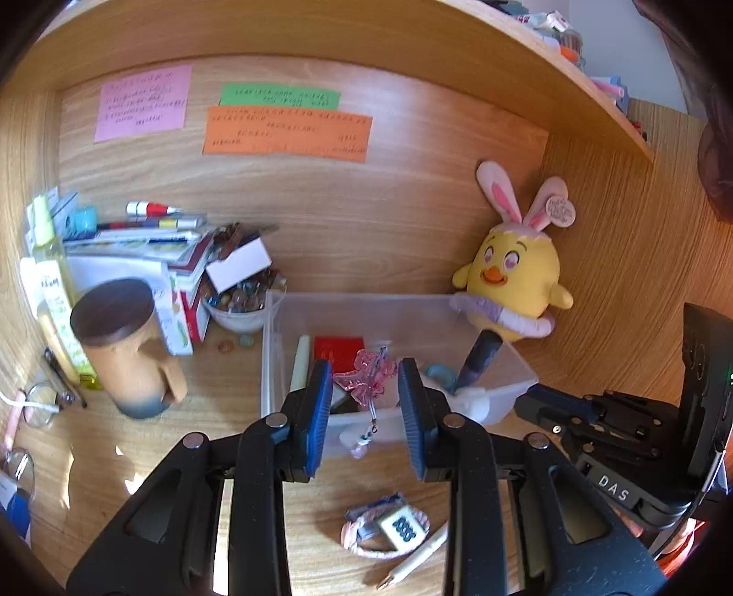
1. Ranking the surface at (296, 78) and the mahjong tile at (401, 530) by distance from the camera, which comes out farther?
The surface at (296, 78).
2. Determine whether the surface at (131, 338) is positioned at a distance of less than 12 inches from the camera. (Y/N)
Y.
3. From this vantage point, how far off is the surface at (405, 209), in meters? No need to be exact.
Approximately 0.39 meters.
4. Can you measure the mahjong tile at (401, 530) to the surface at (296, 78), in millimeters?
Approximately 456 millimeters.
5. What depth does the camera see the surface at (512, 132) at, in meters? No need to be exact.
Approximately 0.36 meters.
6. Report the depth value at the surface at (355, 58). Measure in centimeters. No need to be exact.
Approximately 23 centimeters.
